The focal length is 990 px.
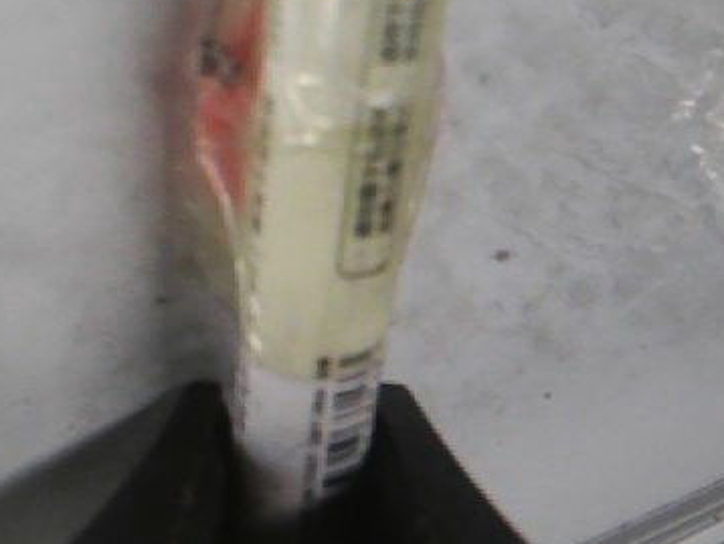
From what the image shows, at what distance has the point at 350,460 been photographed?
10.3 centimetres

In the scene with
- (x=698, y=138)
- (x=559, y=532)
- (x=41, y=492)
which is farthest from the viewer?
(x=559, y=532)

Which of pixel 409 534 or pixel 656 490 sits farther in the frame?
pixel 656 490

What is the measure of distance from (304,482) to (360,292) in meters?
0.021

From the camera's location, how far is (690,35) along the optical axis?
147 mm

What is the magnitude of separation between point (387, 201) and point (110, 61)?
0.112 feet

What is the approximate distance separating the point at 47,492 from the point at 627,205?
3.67 inches

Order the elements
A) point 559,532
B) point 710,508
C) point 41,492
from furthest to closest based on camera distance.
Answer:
point 710,508 > point 559,532 > point 41,492

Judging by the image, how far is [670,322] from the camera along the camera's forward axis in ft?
0.573

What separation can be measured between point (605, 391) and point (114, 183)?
3.89 inches

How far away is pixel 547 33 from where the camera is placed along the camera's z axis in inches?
5.19

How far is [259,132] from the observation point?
0.089 metres

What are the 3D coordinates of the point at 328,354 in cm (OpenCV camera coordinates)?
(-0.3, 0.8, 9.6)

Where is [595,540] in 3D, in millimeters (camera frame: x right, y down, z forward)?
(42, 48, 190)

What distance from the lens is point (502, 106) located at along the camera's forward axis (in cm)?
13.3

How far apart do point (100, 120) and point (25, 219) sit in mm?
13

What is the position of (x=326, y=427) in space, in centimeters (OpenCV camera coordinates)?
(-0.4, 1.5, 9.9)

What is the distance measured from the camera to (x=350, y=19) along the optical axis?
8.1 centimetres

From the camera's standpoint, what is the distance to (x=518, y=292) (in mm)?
151

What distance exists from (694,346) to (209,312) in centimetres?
9.7

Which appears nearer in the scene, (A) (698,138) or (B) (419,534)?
(B) (419,534)

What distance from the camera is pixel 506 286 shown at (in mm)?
149

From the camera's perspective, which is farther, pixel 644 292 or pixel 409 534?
pixel 644 292
